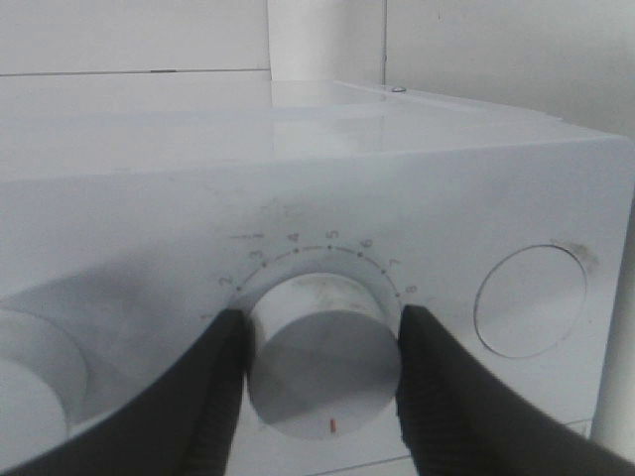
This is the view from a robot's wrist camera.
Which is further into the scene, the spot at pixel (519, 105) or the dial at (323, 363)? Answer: The spot at pixel (519, 105)
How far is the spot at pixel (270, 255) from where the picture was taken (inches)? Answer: 4.7in
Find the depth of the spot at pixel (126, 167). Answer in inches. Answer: 4.3in
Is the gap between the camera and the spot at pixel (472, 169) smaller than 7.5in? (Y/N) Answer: Y
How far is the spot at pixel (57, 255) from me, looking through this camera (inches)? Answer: 4.3in
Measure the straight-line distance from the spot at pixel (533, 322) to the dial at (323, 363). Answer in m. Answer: 0.069m
